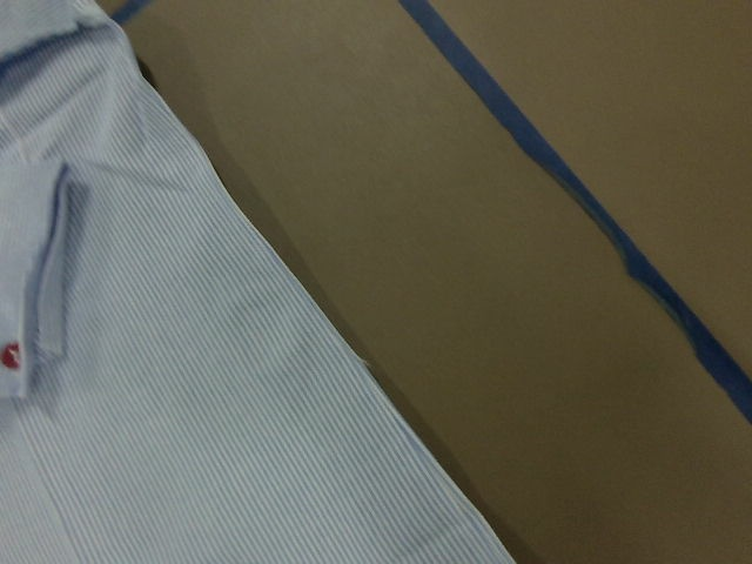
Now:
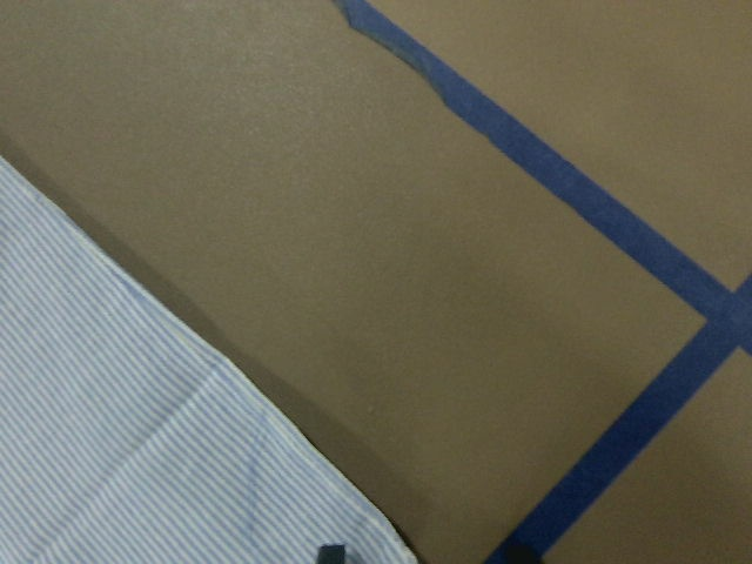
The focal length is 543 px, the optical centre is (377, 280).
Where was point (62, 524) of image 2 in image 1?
out of view
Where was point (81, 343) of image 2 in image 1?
[361, 470]
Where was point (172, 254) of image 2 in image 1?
[443, 416]
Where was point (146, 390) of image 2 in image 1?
[409, 521]
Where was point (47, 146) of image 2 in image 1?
[350, 301]
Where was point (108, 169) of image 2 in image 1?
[399, 333]
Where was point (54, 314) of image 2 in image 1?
[341, 440]
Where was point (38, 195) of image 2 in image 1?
[340, 341]
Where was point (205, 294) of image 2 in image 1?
[466, 455]
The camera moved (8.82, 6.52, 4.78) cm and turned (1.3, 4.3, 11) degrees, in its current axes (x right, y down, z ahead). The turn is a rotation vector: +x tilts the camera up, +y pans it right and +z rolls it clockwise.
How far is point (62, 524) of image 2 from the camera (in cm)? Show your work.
In image 1: out of view, so can't triangulate
Depth by eye ~ 16.8 cm
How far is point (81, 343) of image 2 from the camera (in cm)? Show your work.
In image 1: (361, 470)
Lens distortion: small
With the camera's turn undone = (361, 470) rotated by (-1.3, -4.3, -11) degrees = (358, 488)
Disparity in x = 358 - 81 = 277 px
Pixels from centre = 358 - 377 = -19 px
Depth = (focal length * move right - pixels from centre * move ahead) / disparity = (543 * 8.82 - (-19) * 4.78) / 277 = (4789.26 - (-90.82)) / 277 = 4880.08 / 277 = 17.6 cm
